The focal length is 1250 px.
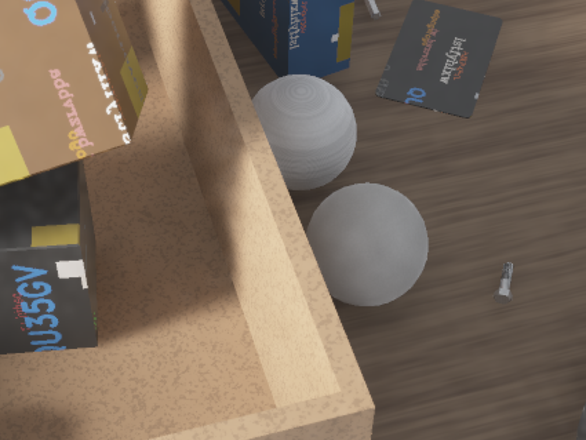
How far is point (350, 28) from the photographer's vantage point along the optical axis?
0.67m

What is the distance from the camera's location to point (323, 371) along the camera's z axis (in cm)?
43.5

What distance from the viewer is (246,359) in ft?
1.84

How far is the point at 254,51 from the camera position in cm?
70.1

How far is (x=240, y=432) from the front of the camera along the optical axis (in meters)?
0.40

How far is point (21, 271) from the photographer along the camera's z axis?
51.8cm

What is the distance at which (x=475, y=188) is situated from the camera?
0.64 metres

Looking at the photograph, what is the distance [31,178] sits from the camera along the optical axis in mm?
532
